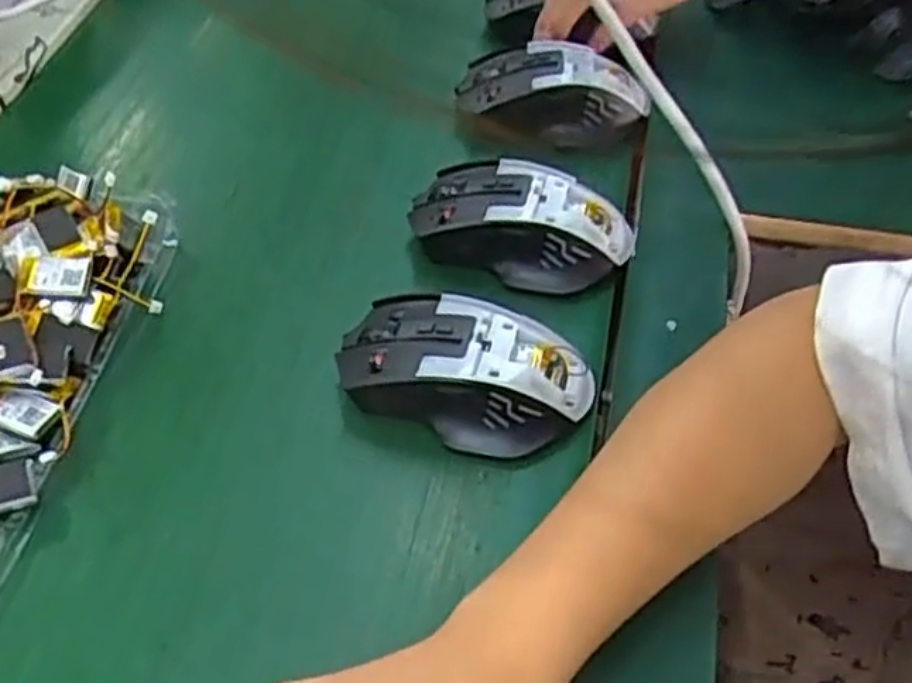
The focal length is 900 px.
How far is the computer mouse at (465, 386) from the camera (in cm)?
40.9
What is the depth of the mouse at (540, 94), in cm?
53.1
